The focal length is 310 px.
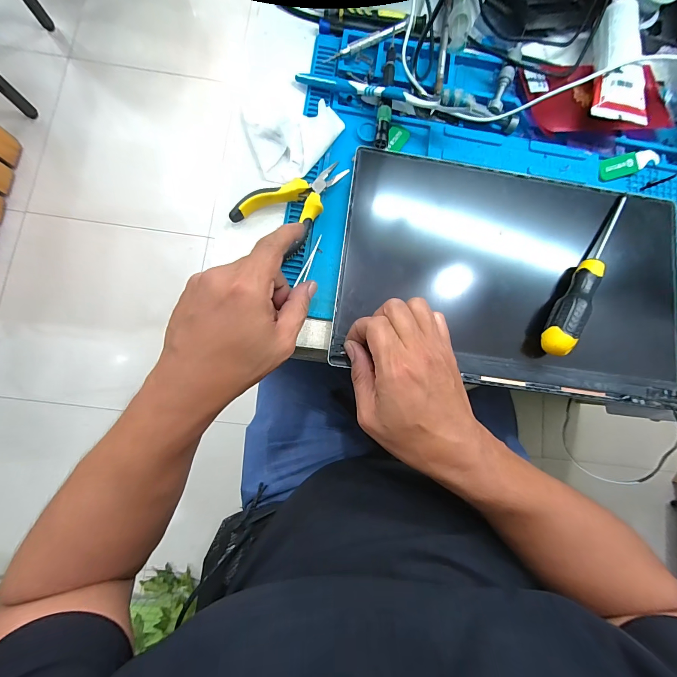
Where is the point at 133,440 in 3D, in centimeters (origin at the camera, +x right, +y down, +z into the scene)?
(-15.1, 7.5, 22.8)

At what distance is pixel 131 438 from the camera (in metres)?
0.23

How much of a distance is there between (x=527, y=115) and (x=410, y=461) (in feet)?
1.25

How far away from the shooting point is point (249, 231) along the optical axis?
31.5 centimetres

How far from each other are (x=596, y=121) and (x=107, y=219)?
142.2 centimetres

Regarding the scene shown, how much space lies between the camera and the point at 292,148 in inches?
12.70

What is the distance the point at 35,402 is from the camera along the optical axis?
3.452 feet

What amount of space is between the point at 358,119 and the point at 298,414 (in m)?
0.38

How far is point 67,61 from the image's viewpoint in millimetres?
1084

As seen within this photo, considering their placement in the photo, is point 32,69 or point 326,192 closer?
point 326,192

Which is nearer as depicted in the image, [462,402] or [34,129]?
[462,402]

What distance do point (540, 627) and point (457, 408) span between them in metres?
0.14

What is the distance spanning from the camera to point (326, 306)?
0.30 metres

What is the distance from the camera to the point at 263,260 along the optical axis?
0.720 feet

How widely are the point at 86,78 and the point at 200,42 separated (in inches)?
17.90

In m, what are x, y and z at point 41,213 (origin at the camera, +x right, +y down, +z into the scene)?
(-1.005, -0.425, 1.051)

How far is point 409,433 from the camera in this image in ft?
0.75

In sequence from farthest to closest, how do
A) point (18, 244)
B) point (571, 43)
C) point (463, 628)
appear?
1. point (18, 244)
2. point (571, 43)
3. point (463, 628)

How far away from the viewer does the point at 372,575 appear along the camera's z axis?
0.755 ft

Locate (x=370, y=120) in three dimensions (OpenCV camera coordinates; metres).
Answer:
(0.035, -0.233, 0.333)

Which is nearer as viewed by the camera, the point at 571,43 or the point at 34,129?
the point at 571,43

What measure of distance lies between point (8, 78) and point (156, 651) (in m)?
1.72

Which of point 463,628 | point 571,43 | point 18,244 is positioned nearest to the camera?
point 463,628
